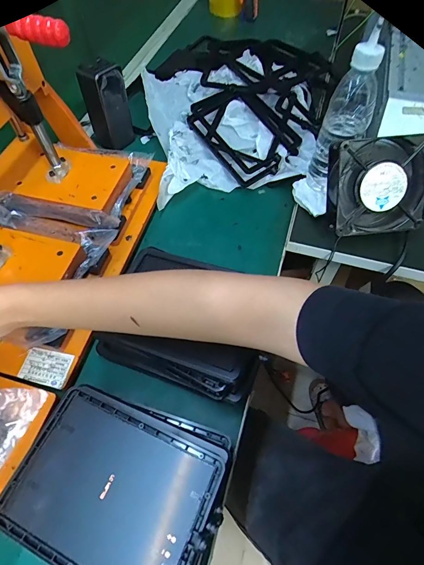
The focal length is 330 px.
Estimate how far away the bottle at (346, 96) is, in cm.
43.4
